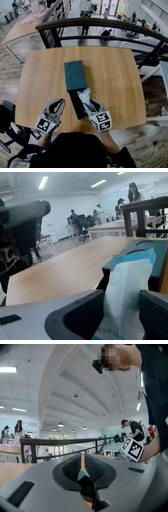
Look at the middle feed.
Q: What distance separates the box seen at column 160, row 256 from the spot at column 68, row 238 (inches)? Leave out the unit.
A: 264.7
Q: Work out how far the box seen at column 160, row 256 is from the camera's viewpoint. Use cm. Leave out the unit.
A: 23.1
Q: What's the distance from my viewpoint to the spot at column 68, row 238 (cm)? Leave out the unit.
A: 674.2
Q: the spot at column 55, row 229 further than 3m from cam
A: Yes
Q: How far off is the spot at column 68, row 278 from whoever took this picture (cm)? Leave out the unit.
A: 45.0
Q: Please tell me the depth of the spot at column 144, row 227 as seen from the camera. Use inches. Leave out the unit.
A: 26.3
